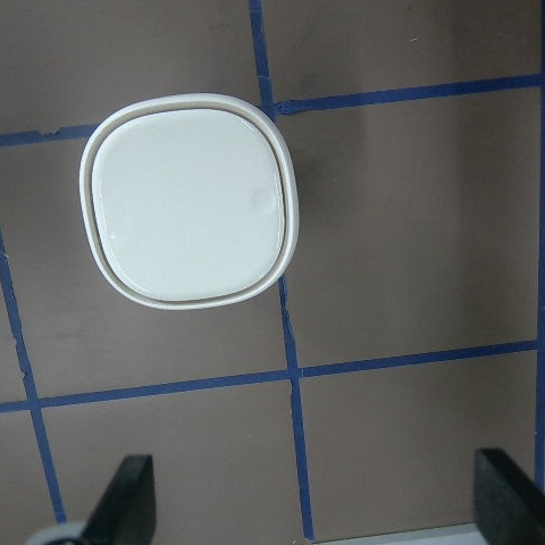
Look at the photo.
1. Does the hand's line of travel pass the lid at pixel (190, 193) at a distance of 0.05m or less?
No
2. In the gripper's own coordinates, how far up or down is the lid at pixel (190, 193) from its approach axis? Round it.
Up: 9cm
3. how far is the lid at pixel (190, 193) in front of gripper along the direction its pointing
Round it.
17cm
